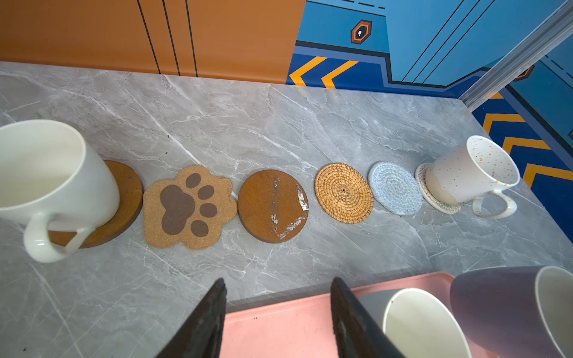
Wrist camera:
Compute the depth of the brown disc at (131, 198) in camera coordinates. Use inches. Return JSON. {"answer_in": 10.5}
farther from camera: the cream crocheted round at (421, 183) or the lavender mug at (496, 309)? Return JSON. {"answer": "cream crocheted round"}
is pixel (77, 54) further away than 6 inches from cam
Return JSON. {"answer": true}
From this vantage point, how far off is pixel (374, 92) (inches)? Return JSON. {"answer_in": 20.5}
